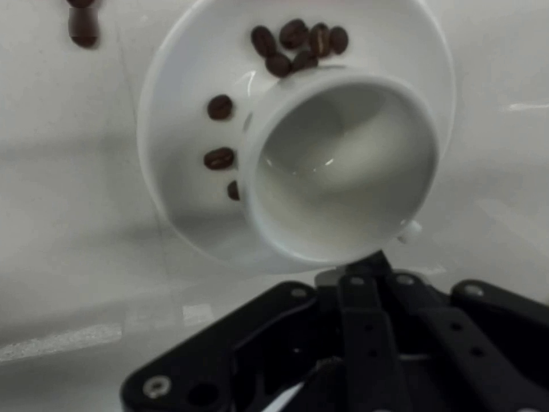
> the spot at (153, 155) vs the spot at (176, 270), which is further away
The spot at (176, 270).
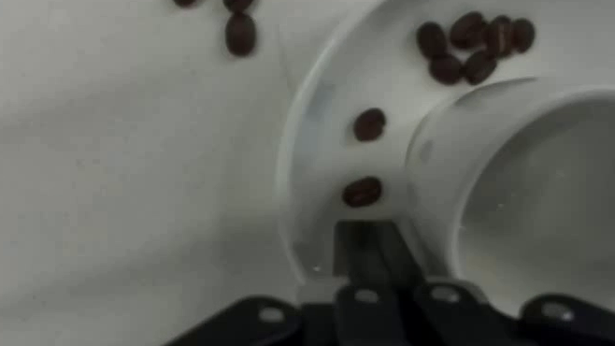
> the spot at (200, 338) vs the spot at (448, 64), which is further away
The spot at (448, 64).
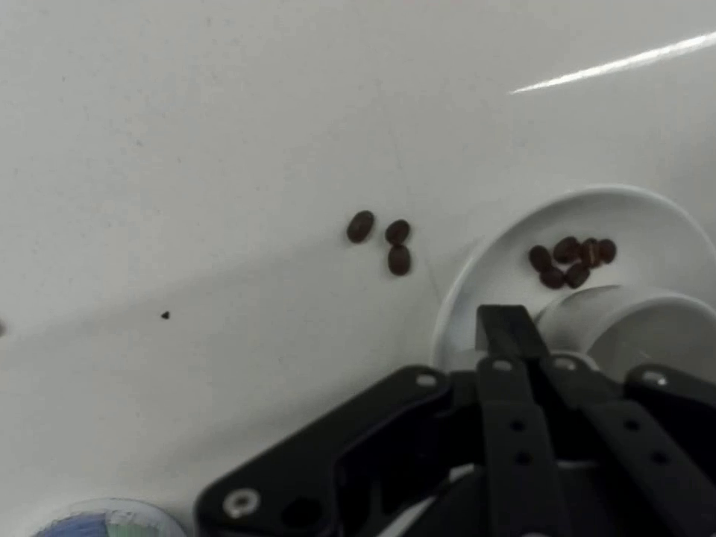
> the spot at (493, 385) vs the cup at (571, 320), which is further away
The cup at (571, 320).
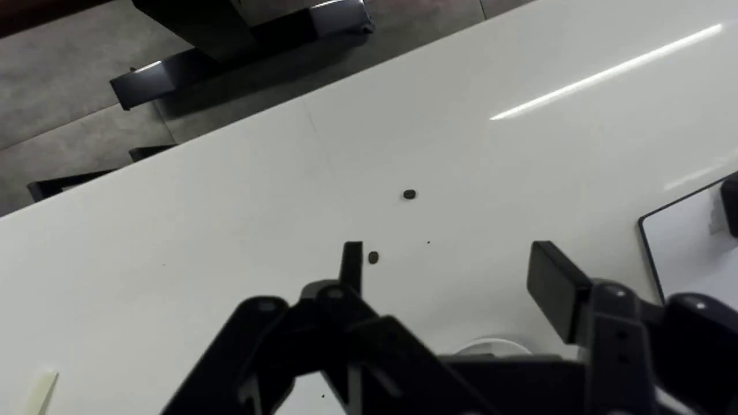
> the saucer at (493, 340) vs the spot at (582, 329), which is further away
The saucer at (493, 340).
